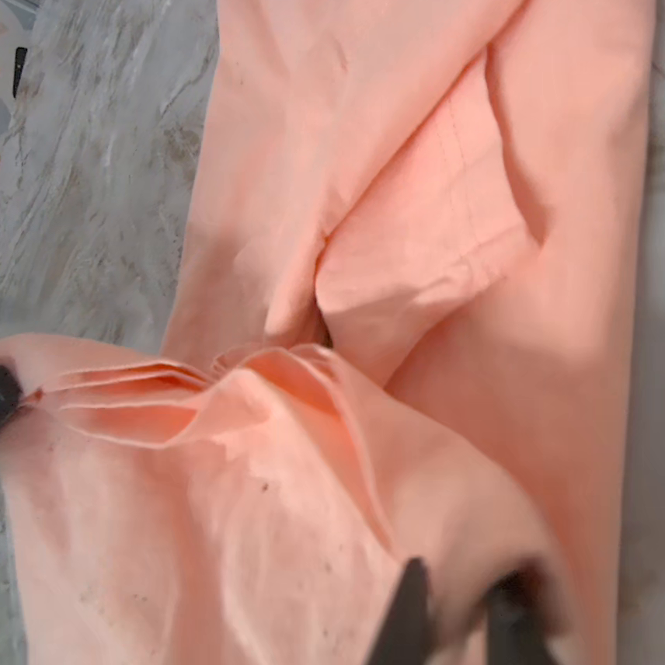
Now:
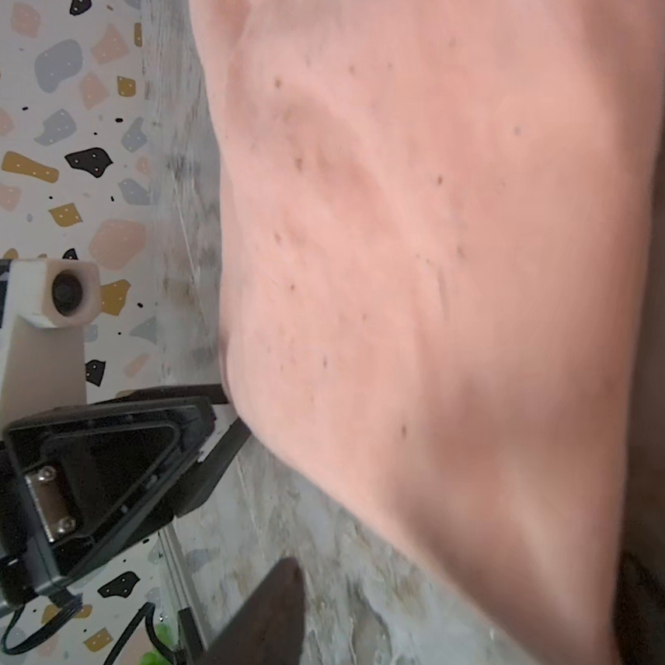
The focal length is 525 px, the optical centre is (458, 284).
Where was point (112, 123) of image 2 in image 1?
out of view
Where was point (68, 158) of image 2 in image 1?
out of view
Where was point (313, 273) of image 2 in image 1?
out of view
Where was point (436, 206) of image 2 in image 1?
out of view
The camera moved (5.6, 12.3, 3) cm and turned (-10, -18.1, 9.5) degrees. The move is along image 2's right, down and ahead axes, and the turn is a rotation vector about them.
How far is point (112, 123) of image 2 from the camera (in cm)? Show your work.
Match in image 1: out of view, so can't triangulate
Depth ≈ 62.1 cm
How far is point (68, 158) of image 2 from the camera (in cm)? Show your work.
Match in image 1: out of view, so can't triangulate
Depth ≈ 60.1 cm
